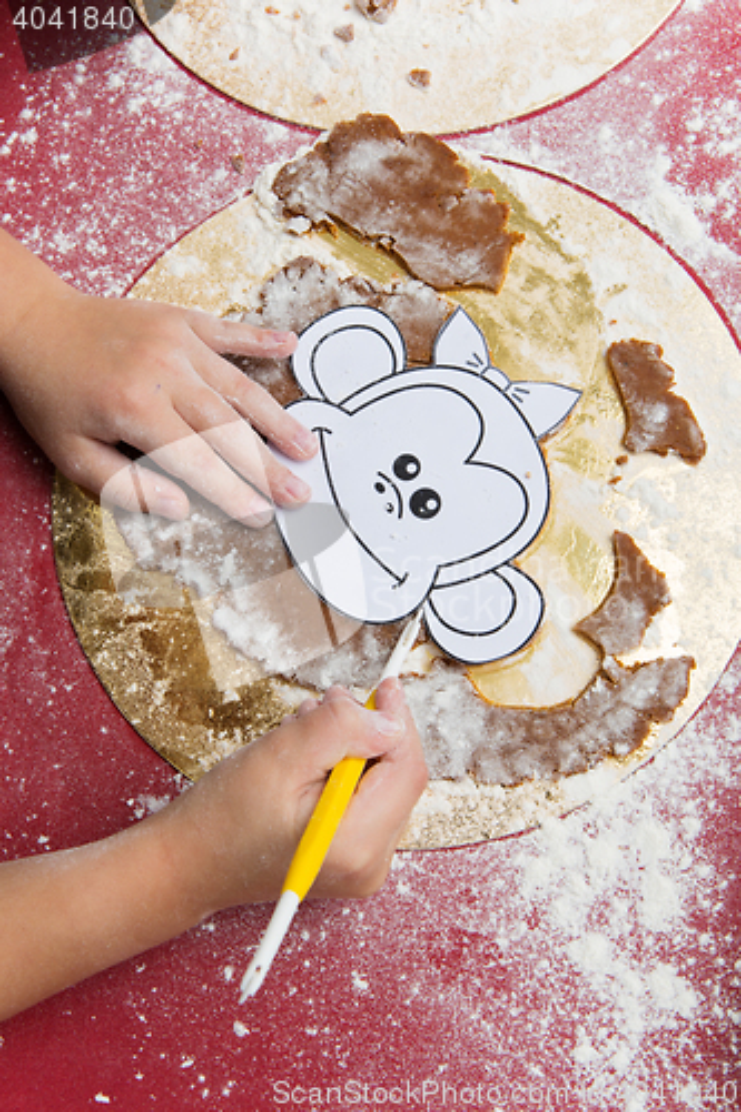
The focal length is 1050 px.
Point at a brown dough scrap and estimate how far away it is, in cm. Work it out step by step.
Location: (544, 728)
Endpoints: (423, 739), (682, 701)
Span in the image = sqrt((682 - 423)**2 + (739 - 701)**2) = 262 px
Actual span ~ 10.8 cm
Distance from the camera = focal length * actual span / span in the image = 1050 * 10.8 / 262 = 43.3 cm
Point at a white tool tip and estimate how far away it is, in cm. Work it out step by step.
Location: (270, 944)
Endpoints: (241, 1001), (294, 892)
Span in the image = sqrt((294 - 241)**2 + (1001 - 892)**2) = 121 px
Actual span ~ 3.8 cm
Distance from the camera = focal length * actual span / span in the image = 1050 * 3.8 / 121 = 33.0 cm
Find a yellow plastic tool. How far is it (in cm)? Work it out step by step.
Location: (317, 837)
Endpoints: (241, 1001), (419, 614)
Span in the image = sqrt((419 - 241)**2 + (1001 - 614)**2) = 426 px
Actual span ~ 14.7 cm
Distance from the camera = focal length * actual span / span in the image = 1050 * 14.7 / 426 = 36.2 cm
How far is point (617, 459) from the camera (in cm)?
45.6
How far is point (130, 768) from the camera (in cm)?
44.9
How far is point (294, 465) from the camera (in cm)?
45.1
